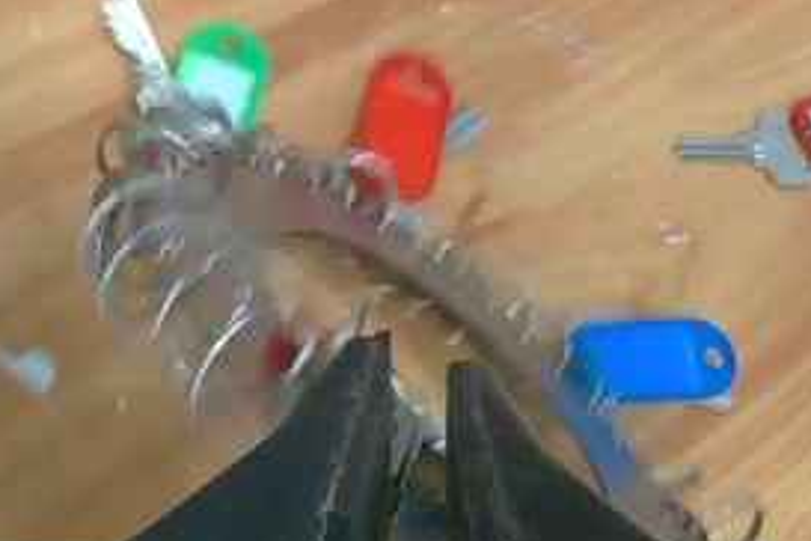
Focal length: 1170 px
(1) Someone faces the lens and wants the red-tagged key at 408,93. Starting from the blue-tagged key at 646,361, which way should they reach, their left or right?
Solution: Right
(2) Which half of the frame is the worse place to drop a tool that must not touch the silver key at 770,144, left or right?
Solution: Right
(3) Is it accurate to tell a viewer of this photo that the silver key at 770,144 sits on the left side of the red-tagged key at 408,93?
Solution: No
